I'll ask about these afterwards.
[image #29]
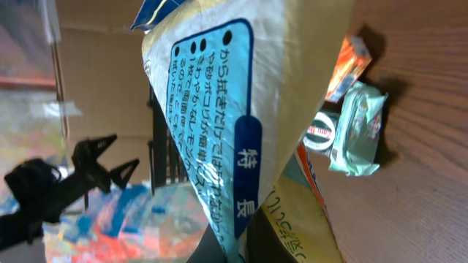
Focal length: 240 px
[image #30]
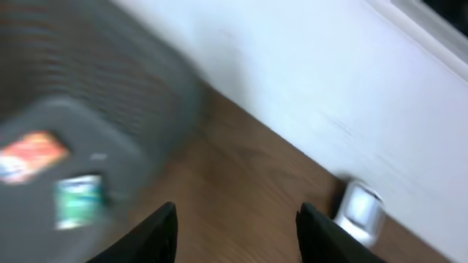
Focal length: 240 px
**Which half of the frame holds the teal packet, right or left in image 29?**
right

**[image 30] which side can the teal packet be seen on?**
left

